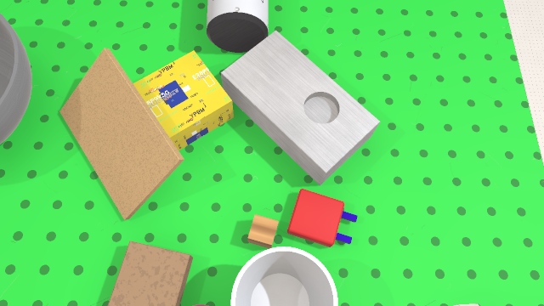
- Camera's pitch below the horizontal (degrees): 68
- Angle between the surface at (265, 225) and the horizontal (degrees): 0
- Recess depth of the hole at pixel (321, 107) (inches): 0.4
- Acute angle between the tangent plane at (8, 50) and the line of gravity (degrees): 32
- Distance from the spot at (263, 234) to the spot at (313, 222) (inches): 1.9
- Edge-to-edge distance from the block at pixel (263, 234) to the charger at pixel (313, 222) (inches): 0.4
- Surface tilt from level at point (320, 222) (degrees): 0
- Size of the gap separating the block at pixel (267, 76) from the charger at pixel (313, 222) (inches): 0.5
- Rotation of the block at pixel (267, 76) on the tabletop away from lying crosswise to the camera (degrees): 46
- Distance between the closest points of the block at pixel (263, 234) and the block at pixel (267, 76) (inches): 2.4
